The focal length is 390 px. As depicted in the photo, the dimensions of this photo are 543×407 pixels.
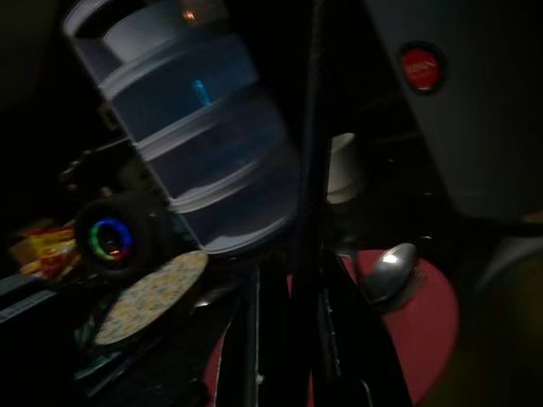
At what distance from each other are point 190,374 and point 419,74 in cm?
35.3

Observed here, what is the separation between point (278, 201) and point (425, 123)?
27.8 cm

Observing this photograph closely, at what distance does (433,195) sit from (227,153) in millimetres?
283

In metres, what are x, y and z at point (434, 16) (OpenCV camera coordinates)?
(0.124, -0.142, 0.292)

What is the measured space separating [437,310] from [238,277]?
0.964 feet

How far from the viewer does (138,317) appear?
0.50 metres

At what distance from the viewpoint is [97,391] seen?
43.3cm

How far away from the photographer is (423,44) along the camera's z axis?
1.002ft

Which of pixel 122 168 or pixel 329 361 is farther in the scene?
pixel 122 168

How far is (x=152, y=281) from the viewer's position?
0.59m

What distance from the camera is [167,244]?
64.9cm

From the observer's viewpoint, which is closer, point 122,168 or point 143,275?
point 143,275

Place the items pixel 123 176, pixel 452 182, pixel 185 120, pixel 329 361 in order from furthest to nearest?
1. pixel 123 176
2. pixel 185 120
3. pixel 452 182
4. pixel 329 361

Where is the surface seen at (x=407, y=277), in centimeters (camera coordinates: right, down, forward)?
(11.2, 6.1, 31.8)

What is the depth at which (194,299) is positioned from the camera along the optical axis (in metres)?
0.49

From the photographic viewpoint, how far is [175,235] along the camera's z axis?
2.180 ft

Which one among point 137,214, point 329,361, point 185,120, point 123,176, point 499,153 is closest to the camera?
point 329,361

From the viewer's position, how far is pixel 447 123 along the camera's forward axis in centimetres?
33.2

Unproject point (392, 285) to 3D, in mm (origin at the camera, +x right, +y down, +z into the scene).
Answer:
(101, 68, 323)

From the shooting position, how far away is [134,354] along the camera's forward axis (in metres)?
0.46

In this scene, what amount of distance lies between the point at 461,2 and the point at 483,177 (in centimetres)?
14.5

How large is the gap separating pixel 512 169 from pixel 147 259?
20.75 inches

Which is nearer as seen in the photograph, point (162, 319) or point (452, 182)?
point (452, 182)
